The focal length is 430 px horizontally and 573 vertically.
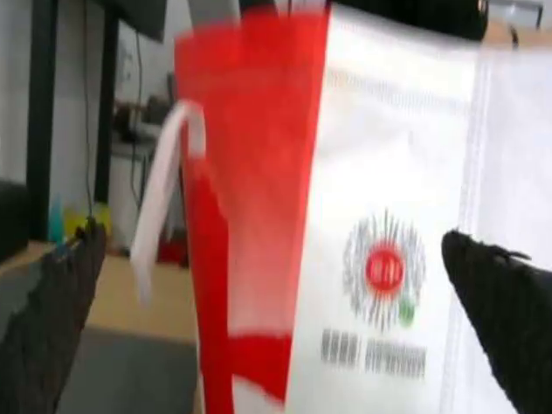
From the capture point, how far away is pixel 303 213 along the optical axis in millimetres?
215

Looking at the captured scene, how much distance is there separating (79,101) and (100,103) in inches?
6.48

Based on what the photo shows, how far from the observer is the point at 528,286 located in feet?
0.321

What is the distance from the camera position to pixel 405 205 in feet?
0.693

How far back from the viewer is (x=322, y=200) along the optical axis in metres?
0.212

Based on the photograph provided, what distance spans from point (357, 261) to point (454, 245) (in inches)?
3.54

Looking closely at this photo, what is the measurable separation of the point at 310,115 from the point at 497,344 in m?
0.121

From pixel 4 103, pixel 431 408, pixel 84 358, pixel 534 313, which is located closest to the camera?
pixel 534 313

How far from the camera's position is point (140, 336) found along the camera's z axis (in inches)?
22.23

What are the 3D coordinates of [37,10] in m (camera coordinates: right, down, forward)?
(-0.492, -0.304, 0.854)

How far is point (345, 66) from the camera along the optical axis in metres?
0.198

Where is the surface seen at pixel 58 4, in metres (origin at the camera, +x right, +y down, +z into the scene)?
(-0.496, -0.346, 0.949)

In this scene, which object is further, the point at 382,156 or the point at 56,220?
the point at 56,220

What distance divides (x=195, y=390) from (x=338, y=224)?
1.132ft

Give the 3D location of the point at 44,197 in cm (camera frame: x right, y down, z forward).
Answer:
(-52.0, -1.6, 91.5)

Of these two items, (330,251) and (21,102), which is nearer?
(330,251)

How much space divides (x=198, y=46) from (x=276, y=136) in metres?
0.063

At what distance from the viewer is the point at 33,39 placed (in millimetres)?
861

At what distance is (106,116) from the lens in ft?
4.316

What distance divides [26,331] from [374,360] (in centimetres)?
17.9

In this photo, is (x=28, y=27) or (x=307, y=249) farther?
(x=28, y=27)

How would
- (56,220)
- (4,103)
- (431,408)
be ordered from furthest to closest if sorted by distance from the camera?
(56,220) → (4,103) → (431,408)

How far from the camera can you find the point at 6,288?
8.8 cm
